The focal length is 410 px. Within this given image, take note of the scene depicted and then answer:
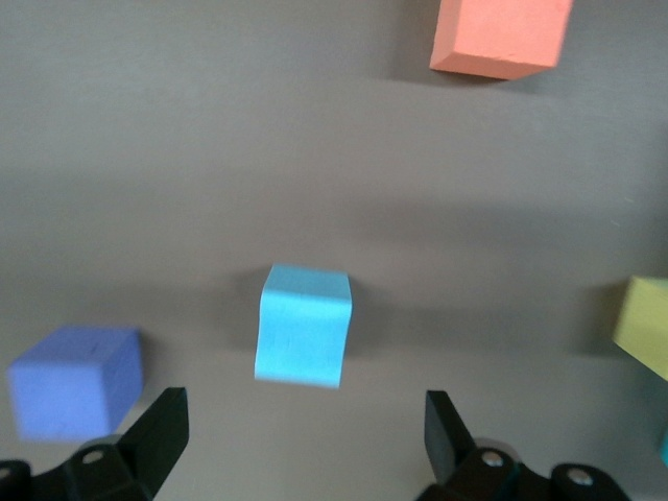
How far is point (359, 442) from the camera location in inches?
14.29

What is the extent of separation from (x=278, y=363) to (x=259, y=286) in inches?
2.76

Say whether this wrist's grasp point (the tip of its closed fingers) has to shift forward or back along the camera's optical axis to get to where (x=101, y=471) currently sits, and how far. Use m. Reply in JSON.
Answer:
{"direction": "back", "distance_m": 0.064}

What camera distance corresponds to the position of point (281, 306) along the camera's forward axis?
264mm

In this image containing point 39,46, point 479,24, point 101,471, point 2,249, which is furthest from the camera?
point 2,249

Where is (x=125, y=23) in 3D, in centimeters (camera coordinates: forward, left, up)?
(26.8, 14.1, 15.4)

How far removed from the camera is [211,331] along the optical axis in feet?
1.086

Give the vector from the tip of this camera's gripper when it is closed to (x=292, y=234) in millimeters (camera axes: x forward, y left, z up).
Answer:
(146, 23, 73)

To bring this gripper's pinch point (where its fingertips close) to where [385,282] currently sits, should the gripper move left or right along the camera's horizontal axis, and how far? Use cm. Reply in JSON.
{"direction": "right", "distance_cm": 5.0}

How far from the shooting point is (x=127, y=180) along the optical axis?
296mm

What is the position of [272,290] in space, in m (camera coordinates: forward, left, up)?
(0.269, 0.042, -0.026)

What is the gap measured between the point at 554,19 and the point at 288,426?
1.164ft

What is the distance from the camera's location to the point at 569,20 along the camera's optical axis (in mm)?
272

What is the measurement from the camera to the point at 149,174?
0.296m

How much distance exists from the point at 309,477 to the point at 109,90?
14.24 inches

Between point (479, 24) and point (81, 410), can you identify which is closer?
point (479, 24)

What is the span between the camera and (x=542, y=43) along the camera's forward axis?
0.226 meters

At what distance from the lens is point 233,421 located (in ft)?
1.165

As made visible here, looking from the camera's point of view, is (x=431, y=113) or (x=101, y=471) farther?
(x=431, y=113)

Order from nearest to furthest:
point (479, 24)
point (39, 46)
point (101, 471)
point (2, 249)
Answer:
point (101, 471) < point (479, 24) < point (39, 46) < point (2, 249)

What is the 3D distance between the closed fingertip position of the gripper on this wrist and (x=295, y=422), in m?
0.214

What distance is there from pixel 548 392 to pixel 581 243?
13.6cm

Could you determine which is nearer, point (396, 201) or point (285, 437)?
point (396, 201)

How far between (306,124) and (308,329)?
143mm

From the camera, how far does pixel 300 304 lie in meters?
0.264

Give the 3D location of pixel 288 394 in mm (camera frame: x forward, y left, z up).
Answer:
(348, 41, -123)

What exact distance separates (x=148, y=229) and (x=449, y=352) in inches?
10.27
